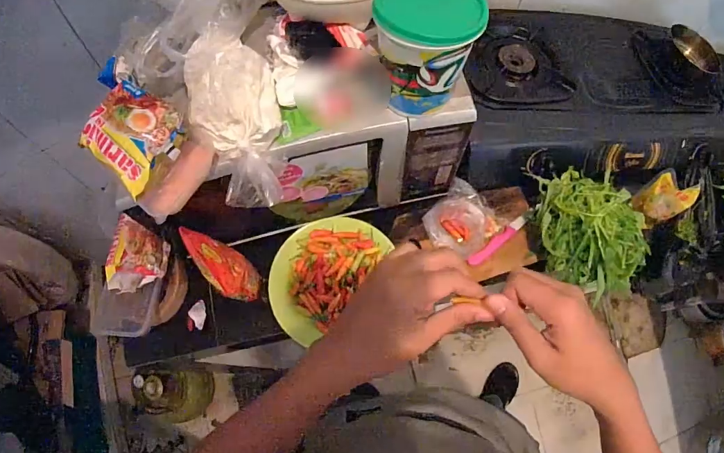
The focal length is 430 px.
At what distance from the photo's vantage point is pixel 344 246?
2.281ft

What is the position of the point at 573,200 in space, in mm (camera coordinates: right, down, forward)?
(339, -50, 635)

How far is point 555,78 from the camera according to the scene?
2.378 ft

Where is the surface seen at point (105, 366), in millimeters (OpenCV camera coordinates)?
(-1053, 486, 1412)

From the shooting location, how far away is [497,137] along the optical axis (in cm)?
72.2

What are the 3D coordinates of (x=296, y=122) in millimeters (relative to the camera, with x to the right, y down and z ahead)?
(-83, -127, 512)

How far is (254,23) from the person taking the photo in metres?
0.575

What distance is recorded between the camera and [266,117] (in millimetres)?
467

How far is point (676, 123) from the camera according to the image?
2.318 feet

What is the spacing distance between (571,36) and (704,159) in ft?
1.310

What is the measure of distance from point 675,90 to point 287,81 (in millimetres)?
794

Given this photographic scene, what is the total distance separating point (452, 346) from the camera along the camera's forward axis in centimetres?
140.9

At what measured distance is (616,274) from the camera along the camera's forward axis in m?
0.632

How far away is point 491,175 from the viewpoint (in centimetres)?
72.1
